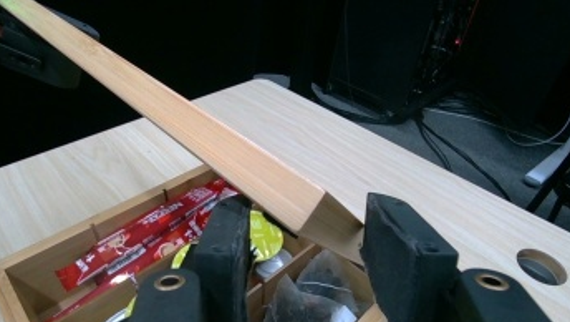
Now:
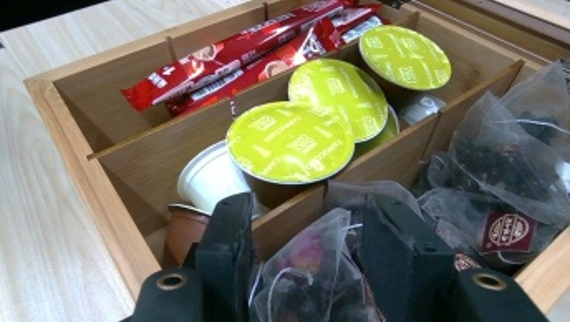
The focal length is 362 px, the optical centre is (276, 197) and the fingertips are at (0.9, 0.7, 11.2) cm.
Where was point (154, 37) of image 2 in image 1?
[82, 224]
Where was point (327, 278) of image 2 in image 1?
out of view
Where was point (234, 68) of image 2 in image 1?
[138, 248]
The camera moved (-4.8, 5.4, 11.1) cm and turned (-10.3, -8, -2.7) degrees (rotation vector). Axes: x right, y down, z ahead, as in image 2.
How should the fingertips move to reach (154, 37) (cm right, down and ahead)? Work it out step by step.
In image 1: (82, 224)
Lens distortion: small
With the camera's turn undone = (82, 224) rotated by (10.3, 8, 2.7) degrees = (143, 151)
Parallax in y = 151 − 37 = 114 px
Pixels from centre = 151 − 197 = -46 px
Depth = (focal length × move down − pixels from centre × move ahead) / parallax = (362 × 5.4 − (-46) × 11.1) / 114 = (1954.8 − (-510.6)) / 114 = 2465.4 / 114 = 21.6 cm
Right of the camera = (x − centre x) × depth / focal length = (154 − 276) × 21.6 / 362 = -7.3 cm
Down from the camera = (y − centre y) × depth / focal length = (37 − 197) × 21.6 / 362 = -9.5 cm
Offset = (right, down, depth) − fingertips = (-7.3, -9.5, 21.6) − (0.9, 0.7, 11.2) = (-8.2, -10.2, 10.4) cm
Would the fingertips close on that exact spot? no
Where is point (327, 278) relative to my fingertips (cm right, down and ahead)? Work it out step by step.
In image 1: out of view, so can't triangulate
Depth ≈ 11.8 cm
Right of the camera = (x − centre x) × depth / focal length = (327 − 276) × 11.8 / 362 = 1.7 cm
Down from the camera = (y − centre y) × depth / focal length = (278 − 197) × 11.8 / 362 = 2.6 cm
Offset = (right, down, depth) − fingertips = (1.7, 2.6, 11.8) − (0.9, 0.7, 11.2) = (0.8, 1.9, 0.6) cm
Would the fingertips close on that exact spot? no
